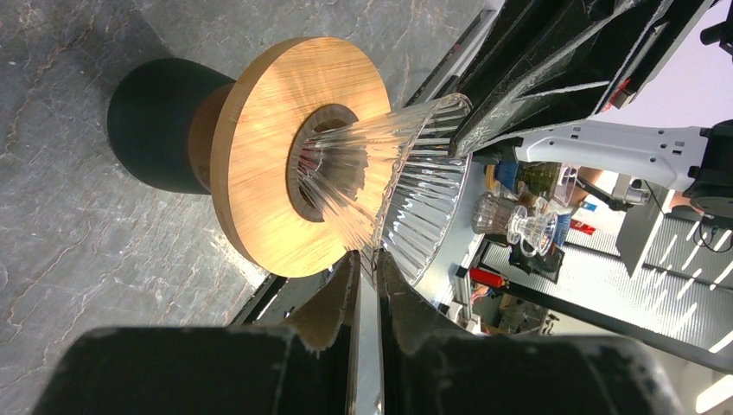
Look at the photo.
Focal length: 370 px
Measured from the camera, is the point at x=426, y=160 farther than the point at x=674, y=172? Return JSON.
=> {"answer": false}
Measured from the camera, is the point at x=541, y=309 farther than the point at x=637, y=84? Return JSON.
=> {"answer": true}
Measured from the camera, is the point at x=624, y=160 farther than the point at x=37, y=130? Return JSON.
=> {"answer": true}
